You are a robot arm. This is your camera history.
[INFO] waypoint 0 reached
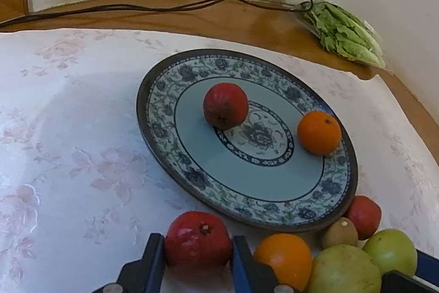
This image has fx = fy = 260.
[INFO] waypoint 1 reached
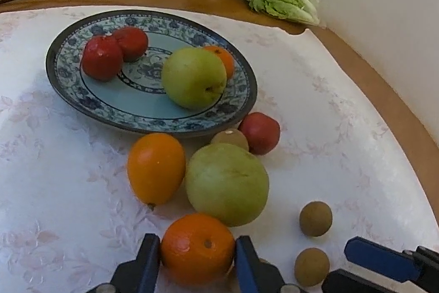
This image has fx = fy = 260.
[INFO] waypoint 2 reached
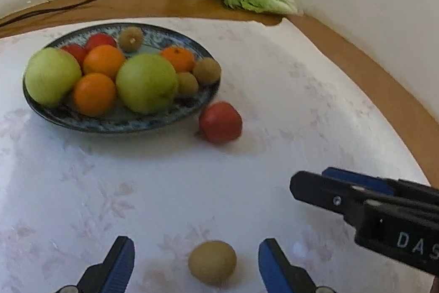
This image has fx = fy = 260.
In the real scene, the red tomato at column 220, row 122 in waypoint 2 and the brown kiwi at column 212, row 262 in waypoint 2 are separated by 9.6 cm, point to point.
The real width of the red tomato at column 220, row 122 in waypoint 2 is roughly 3.2 cm.
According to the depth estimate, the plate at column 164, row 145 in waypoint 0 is 15.1 cm from the camera.
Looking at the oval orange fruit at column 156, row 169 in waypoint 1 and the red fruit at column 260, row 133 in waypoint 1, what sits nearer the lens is the oval orange fruit.
